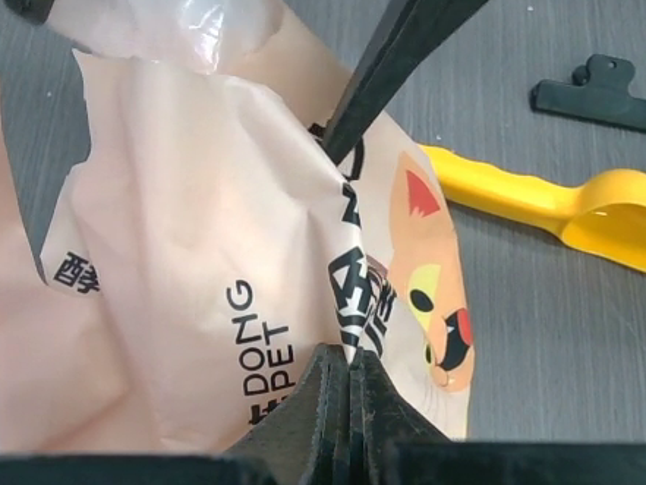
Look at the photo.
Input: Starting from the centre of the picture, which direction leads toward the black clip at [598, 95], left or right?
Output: Right
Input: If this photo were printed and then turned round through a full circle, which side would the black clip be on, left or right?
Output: Right
